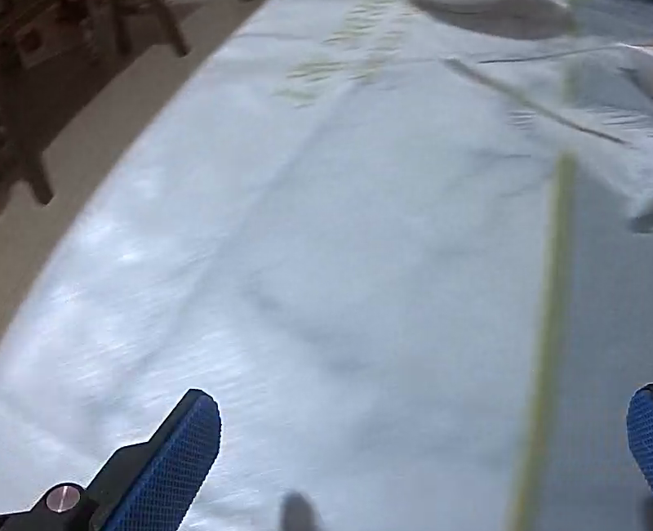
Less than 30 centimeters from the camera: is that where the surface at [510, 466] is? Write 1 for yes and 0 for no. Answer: 1
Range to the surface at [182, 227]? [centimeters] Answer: 20.5 centimeters from the camera.
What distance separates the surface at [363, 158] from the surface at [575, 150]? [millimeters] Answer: Roughly 105 millimeters.
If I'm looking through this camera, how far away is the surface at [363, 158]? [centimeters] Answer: The depth is 22.5 centimeters.
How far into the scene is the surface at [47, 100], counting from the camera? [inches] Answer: That's 64.8 inches.
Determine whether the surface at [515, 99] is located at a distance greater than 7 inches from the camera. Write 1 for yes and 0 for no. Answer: 1
